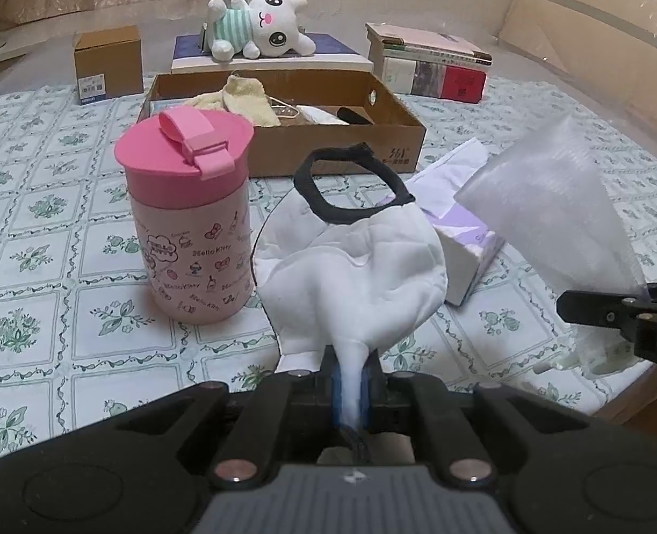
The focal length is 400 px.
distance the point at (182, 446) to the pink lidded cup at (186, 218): 18 centimeters
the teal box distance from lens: no teal box in this image
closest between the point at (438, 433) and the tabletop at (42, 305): the point at (438, 433)
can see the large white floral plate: no
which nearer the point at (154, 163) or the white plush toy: the point at (154, 163)
